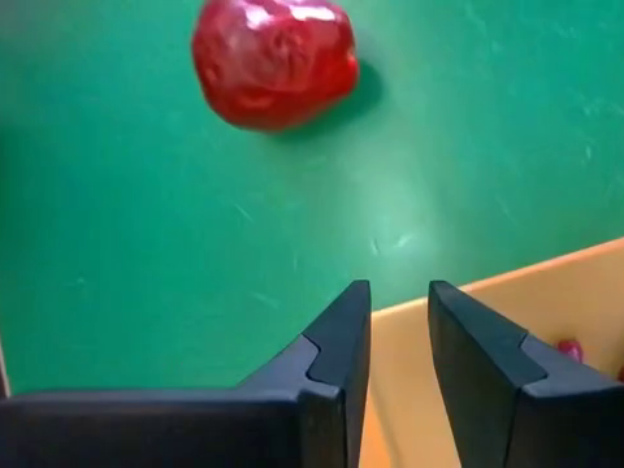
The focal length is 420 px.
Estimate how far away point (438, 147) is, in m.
0.24
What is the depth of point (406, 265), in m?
0.24
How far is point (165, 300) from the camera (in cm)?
28.6
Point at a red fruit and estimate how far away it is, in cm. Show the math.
Position in the image: (276, 65)
Opposite edges: (195, 65), (356, 65)
Span in the image = 356 - 195 = 161 px
Physical span ~ 8.0 cm
Distance from the camera = focal length * physical span / span in the image = 420 * 8.0 / 161 = 20.9 cm
